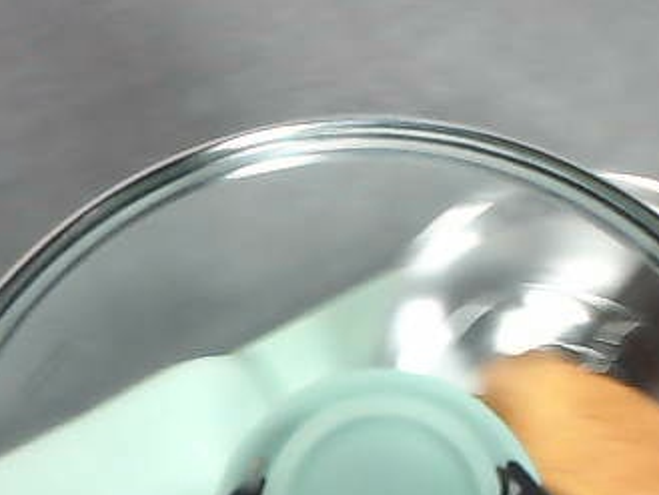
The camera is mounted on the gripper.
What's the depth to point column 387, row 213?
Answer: 47.0 centimetres.
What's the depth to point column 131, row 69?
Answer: 50.1 centimetres.
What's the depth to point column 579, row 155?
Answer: 49.6 centimetres.
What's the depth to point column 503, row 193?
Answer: 20.0 centimetres.
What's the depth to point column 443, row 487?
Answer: 10.5 centimetres.
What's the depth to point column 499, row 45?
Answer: 52.1 centimetres.
